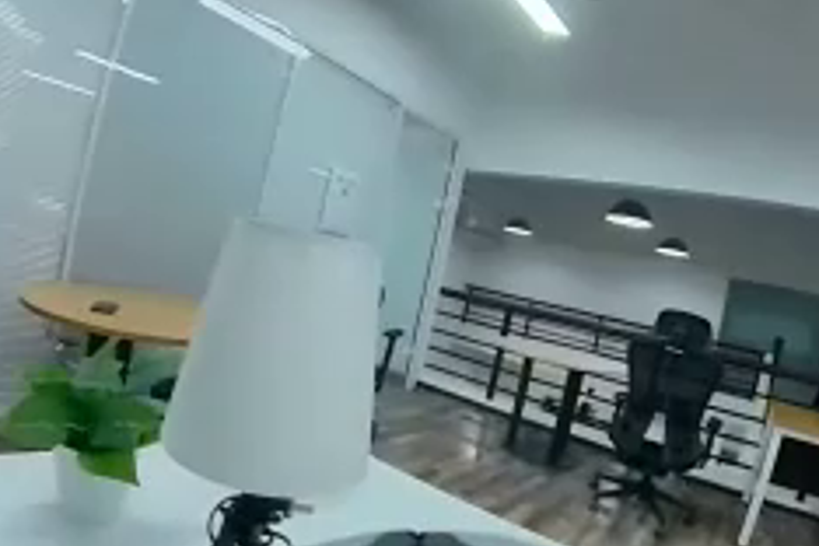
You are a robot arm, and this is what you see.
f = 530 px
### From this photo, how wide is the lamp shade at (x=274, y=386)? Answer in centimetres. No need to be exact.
about 12 centimetres

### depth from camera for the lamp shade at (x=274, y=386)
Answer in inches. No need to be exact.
about 13 inches

